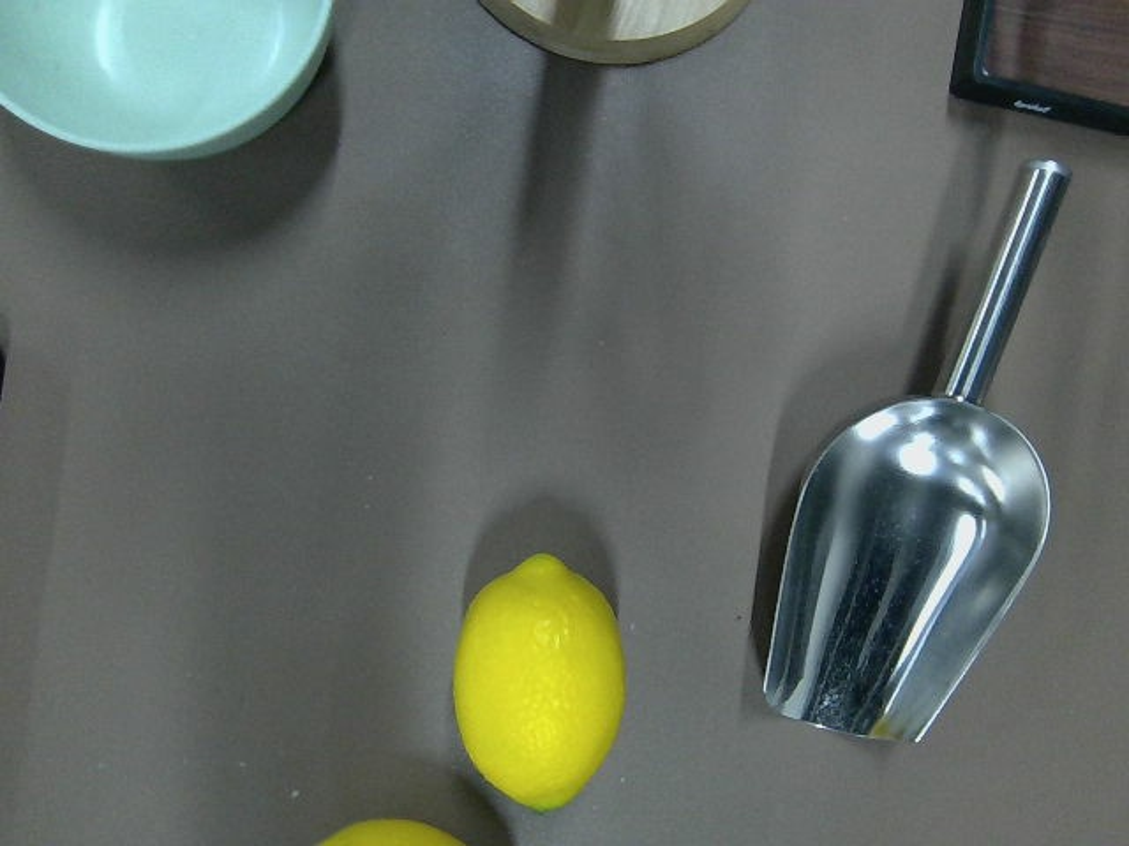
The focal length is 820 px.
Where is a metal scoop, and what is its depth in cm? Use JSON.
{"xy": [923, 512], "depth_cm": 32.3}
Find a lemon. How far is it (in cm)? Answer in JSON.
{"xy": [538, 660], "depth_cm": 28.1}
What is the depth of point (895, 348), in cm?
35.5
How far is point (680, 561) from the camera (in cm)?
34.7
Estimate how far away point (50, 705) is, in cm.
32.7
